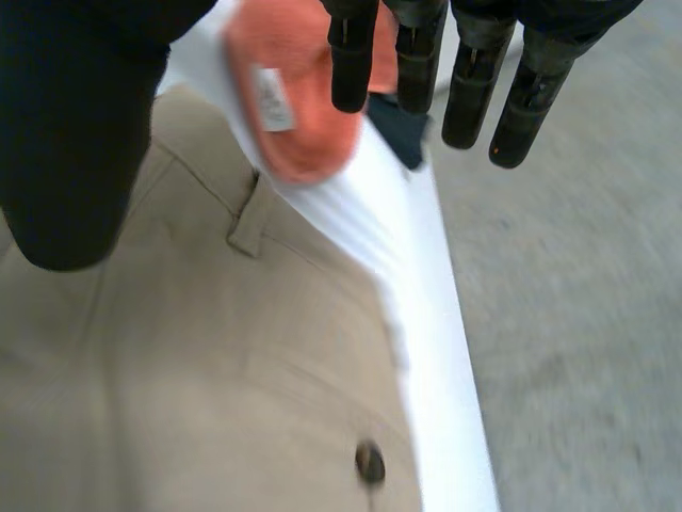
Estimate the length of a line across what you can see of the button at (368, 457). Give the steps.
Physical size ~ 3.0 cm
Edge pixels: (366, 440), (373, 484)
Size in pixels = sqrt((373 - 366)**2 + (484 - 440)**2) = 45 px
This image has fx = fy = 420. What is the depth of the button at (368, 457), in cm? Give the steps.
Distance from the camera = focal length * physical size / size in pixels = 420 * 3.0 / 45 = 28.0 cm
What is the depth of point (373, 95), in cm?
55.5
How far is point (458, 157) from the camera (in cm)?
79.1
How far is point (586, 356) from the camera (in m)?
0.54
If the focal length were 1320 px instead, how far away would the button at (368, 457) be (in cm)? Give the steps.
Distance from the camera = focal length * physical size / size in pixels = 1320 * 3.0 / 45 = 88.0 cm
